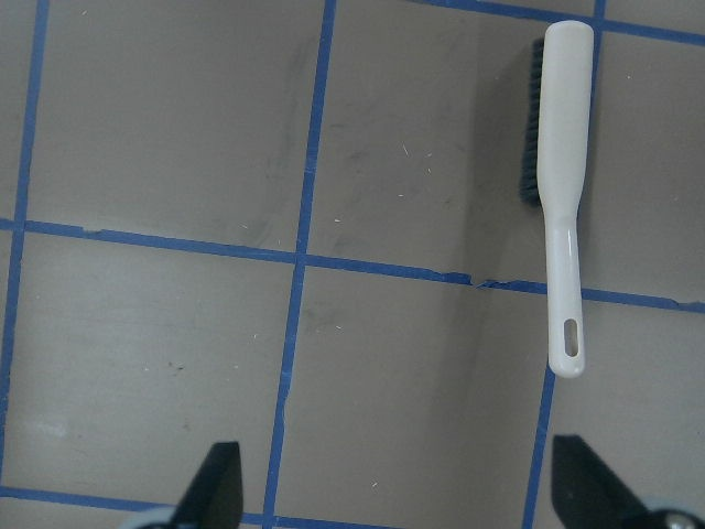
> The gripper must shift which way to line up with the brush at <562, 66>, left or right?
Right.
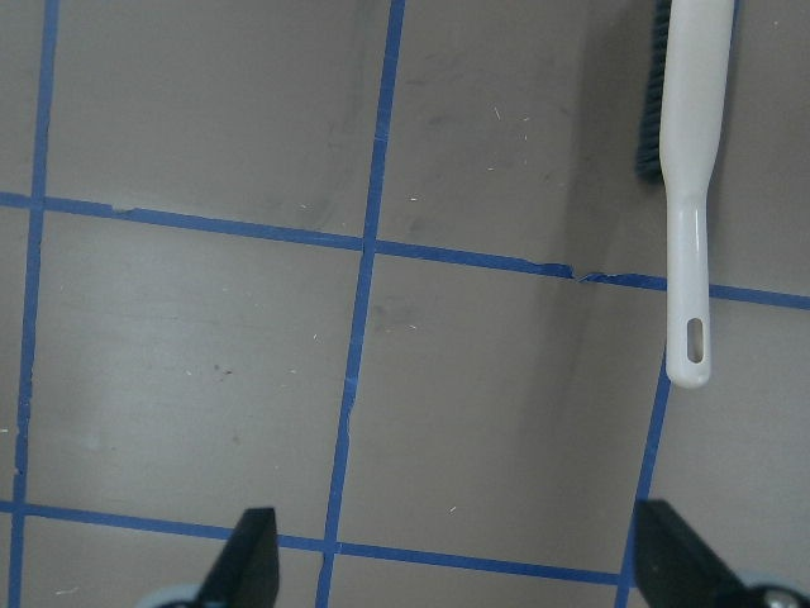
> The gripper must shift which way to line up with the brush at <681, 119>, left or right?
Right.
